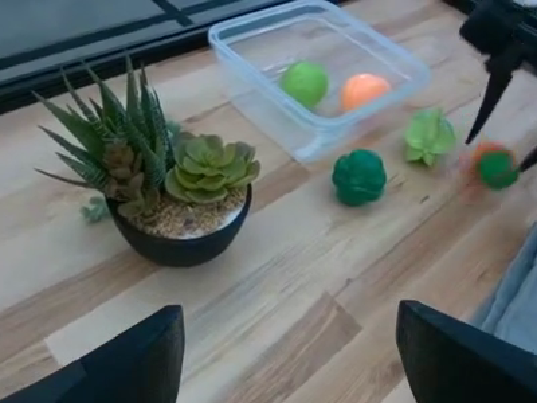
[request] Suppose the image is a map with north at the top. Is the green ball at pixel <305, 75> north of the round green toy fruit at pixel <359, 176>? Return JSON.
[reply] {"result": "yes"}
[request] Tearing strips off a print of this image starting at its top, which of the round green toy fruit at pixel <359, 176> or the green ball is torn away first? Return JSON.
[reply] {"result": "the green ball"}
